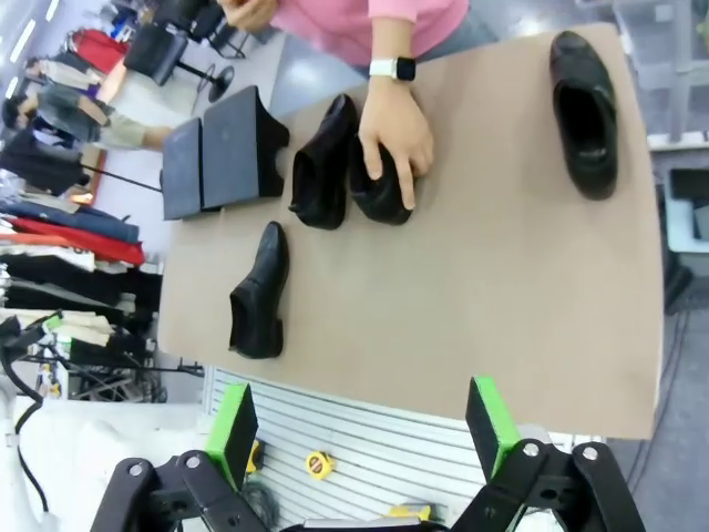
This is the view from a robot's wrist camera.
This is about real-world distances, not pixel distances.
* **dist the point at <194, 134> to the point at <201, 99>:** 2.89 metres
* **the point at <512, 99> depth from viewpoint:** 0.55 metres
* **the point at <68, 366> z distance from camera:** 2.29 metres
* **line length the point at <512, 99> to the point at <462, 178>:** 0.15 metres
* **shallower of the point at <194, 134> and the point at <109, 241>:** the point at <194, 134>
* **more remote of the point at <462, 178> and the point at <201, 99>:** the point at <201, 99>
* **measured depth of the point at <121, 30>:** 3.61 metres
